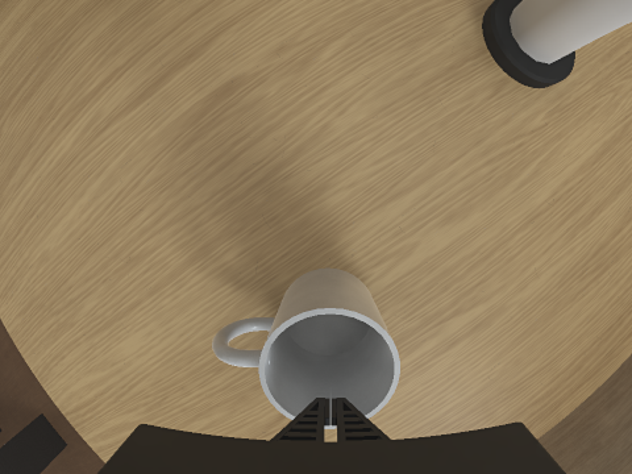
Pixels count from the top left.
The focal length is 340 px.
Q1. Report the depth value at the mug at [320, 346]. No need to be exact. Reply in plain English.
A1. Approximately 26 centimeters.

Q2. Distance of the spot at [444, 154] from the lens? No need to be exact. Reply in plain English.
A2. Its depth is about 24 centimeters.

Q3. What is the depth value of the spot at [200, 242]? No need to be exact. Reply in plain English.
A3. I'd say 25 centimeters.

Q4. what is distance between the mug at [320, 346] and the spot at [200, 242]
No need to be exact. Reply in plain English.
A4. ~12 centimeters

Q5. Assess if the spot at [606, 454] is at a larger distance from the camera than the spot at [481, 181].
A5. yes

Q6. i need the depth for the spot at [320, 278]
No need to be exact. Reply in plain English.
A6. It's roughly 22 centimeters from the lens.

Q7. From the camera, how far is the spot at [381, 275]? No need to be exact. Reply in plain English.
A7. Its depth is about 25 centimeters.

